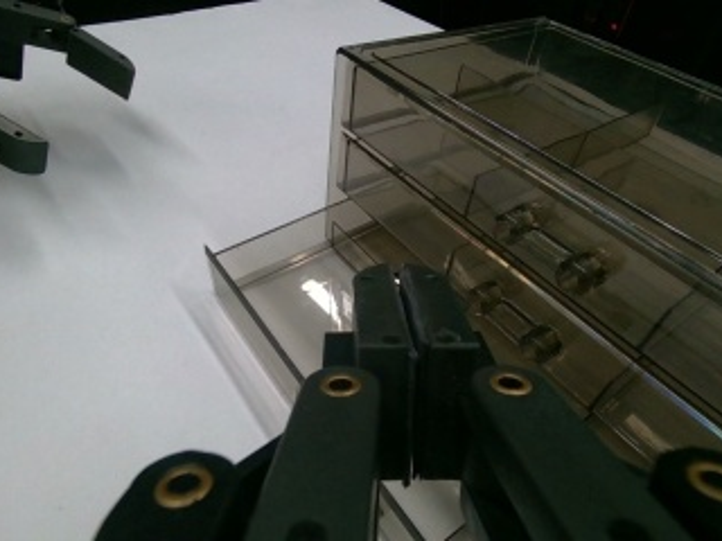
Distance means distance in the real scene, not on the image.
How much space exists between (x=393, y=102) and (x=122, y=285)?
15.5 cm

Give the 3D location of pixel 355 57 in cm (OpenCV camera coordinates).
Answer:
(-0.2, -8.4, 19.2)

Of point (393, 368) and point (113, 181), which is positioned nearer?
point (393, 368)

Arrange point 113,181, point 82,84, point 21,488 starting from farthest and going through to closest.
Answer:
point 82,84, point 113,181, point 21,488

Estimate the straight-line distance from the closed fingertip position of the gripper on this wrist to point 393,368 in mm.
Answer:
37

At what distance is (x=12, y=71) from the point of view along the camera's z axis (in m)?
0.312

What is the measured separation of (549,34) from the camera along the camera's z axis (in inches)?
10.11

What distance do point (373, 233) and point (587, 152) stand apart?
0.325 ft

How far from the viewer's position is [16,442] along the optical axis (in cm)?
17.8

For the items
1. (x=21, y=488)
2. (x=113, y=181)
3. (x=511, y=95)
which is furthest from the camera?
(x=113, y=181)

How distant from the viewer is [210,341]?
218mm

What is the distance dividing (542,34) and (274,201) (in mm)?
173

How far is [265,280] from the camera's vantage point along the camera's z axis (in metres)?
0.247

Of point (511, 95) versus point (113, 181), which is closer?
point (511, 95)

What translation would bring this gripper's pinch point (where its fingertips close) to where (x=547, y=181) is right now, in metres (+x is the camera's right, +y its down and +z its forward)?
(0.047, -0.033, 0.033)

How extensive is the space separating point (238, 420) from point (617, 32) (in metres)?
2.093

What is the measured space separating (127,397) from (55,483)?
3.7cm

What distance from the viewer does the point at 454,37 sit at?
0.734ft

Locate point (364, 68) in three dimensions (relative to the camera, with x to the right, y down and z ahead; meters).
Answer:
(0.001, -0.078, 0.190)

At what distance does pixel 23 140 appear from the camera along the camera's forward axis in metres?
0.218

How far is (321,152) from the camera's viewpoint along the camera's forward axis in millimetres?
340

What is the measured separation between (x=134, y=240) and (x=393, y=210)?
0.144 m

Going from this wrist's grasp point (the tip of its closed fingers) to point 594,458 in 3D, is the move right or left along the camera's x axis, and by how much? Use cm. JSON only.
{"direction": "right", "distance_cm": 1.9}

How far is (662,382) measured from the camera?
13.9 cm

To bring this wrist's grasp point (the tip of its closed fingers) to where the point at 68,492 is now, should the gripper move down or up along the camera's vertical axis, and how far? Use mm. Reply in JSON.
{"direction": "down", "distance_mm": 71}

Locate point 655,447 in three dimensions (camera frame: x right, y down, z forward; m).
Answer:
(0.089, 0.054, 0.149)

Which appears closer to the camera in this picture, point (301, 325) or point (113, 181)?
point (301, 325)
